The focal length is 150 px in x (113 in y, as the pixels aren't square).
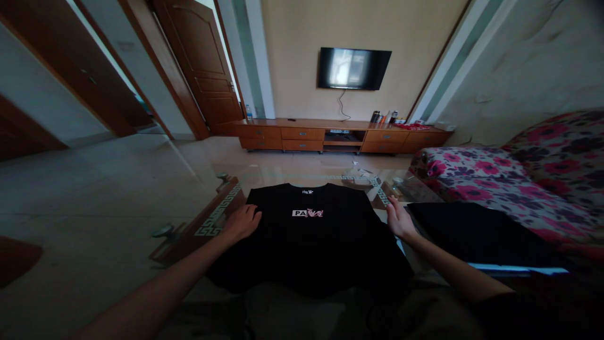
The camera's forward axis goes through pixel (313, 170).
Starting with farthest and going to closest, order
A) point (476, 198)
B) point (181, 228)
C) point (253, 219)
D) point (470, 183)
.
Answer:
point (470, 183), point (476, 198), point (181, 228), point (253, 219)

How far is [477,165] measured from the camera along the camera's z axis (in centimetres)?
85.0

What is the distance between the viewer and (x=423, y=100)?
159.0 cm

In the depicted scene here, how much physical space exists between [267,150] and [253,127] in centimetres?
37.7

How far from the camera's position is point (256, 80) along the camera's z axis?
144.5 centimetres

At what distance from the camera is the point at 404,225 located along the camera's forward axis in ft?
1.28

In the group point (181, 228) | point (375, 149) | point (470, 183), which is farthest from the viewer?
point (375, 149)

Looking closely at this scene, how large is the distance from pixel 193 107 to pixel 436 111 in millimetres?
2756

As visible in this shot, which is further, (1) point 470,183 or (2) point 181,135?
(2) point 181,135

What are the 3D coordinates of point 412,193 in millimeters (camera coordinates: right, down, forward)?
(719, 224, 1068)

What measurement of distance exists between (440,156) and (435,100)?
1.24 metres

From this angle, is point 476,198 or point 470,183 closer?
point 476,198

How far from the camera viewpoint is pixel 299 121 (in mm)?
1745

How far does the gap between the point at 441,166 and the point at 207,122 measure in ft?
8.33

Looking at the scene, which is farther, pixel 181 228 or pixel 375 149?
pixel 375 149

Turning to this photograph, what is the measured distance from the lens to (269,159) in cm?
193.0

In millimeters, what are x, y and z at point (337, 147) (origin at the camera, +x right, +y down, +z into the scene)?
(283, -356, 1703)

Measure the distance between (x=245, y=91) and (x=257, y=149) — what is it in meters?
0.79

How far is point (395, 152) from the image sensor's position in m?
1.73

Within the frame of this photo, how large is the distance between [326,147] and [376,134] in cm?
57.4

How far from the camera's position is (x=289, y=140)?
5.254 feet

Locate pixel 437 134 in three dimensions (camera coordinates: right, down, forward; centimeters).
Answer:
(131.6, -51.7, 155.9)

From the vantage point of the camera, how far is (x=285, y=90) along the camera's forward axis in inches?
60.87
